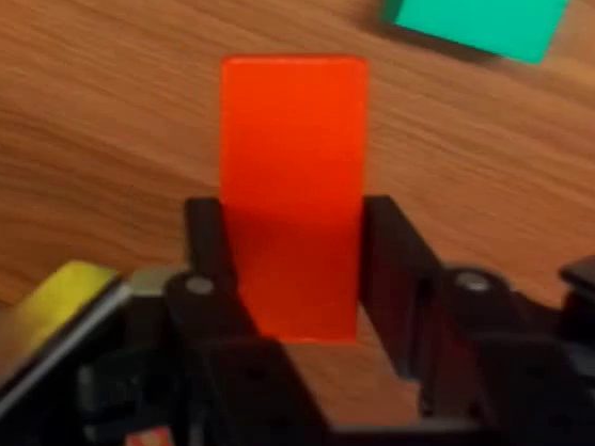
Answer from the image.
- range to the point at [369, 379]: 416 mm.
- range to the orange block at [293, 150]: 160 mm.
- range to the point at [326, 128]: 160 mm.
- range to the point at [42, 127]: 339 mm.
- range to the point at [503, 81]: 346 mm.
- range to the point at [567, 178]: 366 mm.
